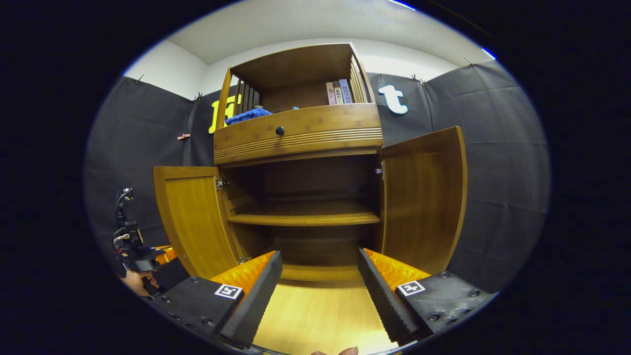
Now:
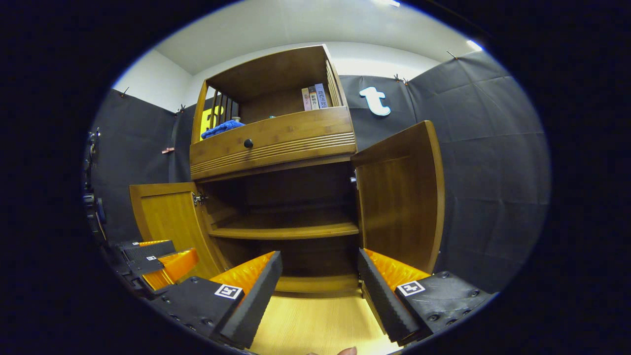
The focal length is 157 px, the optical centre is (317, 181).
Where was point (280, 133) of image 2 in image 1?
[312, 123]
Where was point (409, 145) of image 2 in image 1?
[440, 143]
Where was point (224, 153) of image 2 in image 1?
[252, 139]
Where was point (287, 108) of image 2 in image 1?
[309, 101]
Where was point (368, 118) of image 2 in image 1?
[387, 114]
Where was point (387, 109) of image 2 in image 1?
[405, 108]
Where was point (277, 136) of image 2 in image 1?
[309, 126]
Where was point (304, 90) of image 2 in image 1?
[329, 85]
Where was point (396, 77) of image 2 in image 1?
[414, 77]
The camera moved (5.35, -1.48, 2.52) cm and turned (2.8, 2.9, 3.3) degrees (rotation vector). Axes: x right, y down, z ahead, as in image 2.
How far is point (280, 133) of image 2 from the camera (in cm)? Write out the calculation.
Match in image 1: (312, 123)
Lens distortion: too large to triangulate
Depth ~ 39.7 cm
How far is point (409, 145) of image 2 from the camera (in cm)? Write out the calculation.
Match in image 1: (440, 143)
Lens distortion: too large to triangulate
Depth ~ 13.9 cm
